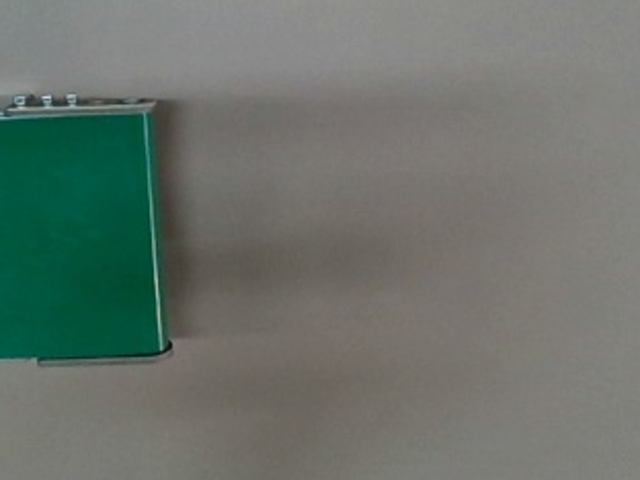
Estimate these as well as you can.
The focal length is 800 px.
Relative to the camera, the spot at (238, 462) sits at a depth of 595 millimeters.
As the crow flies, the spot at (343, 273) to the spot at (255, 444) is 149 millimeters.
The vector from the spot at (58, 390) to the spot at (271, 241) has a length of 191 millimeters.
